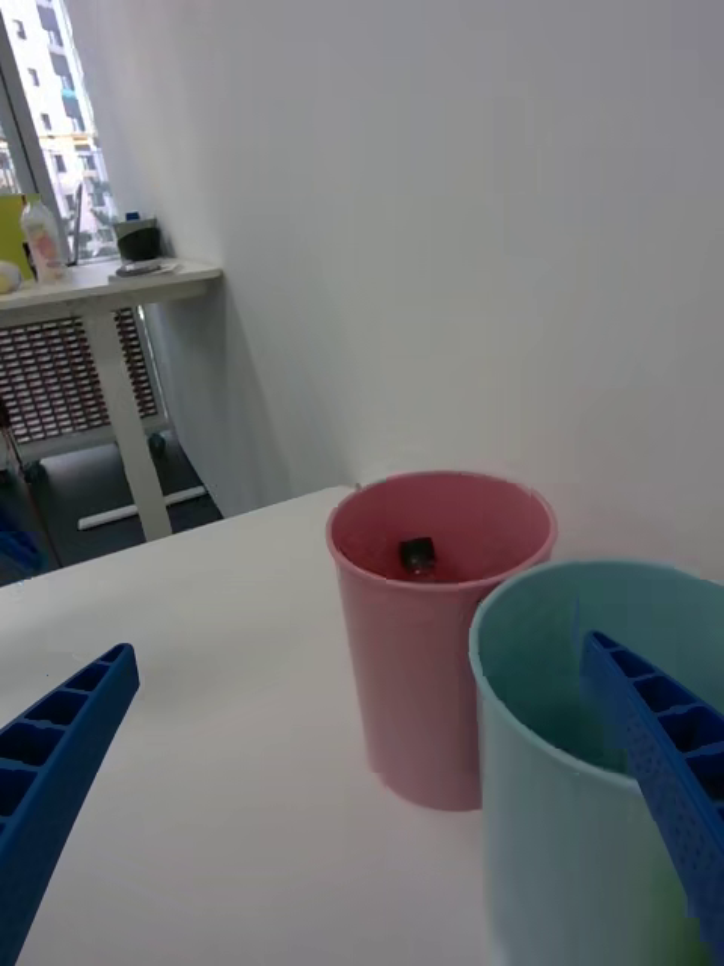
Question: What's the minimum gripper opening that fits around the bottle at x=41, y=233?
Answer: 70 mm

